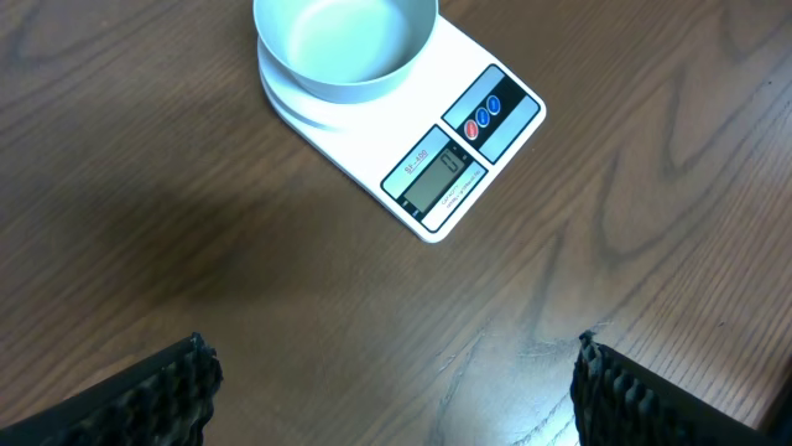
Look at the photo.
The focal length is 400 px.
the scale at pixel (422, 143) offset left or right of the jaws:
1.8 cm to the right
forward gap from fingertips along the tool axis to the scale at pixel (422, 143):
23.3 cm
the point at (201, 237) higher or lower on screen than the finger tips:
higher
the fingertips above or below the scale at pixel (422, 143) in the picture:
below
